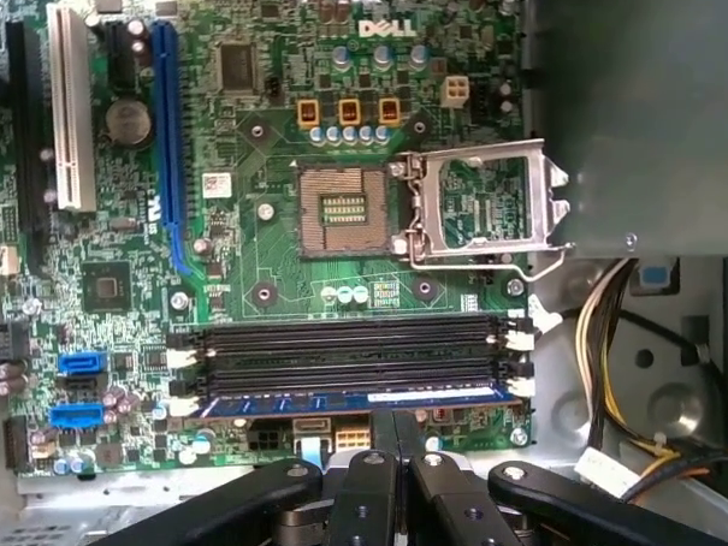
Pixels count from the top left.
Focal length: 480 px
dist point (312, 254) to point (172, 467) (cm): 12
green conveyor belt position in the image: no green conveyor belt in view
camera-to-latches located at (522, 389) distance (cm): 21
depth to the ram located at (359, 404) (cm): 20
